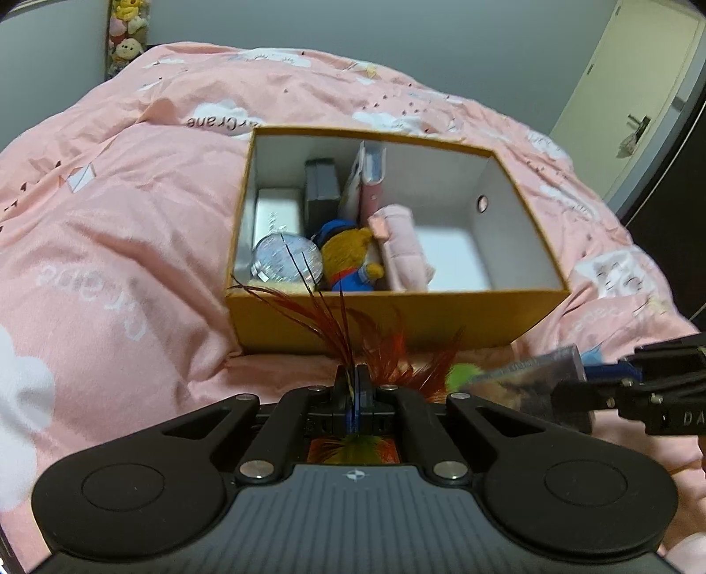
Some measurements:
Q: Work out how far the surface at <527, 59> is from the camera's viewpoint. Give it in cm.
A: That's 170.4 cm.
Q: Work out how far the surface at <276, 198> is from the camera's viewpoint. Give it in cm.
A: That's 38.2 cm.
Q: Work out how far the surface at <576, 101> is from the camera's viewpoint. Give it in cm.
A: That's 186.2 cm.
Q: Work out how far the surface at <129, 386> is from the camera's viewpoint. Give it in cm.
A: That's 14.8 cm.
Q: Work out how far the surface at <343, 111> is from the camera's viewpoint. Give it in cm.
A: That's 60.7 cm.
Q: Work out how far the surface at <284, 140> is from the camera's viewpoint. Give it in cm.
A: That's 33.6 cm.
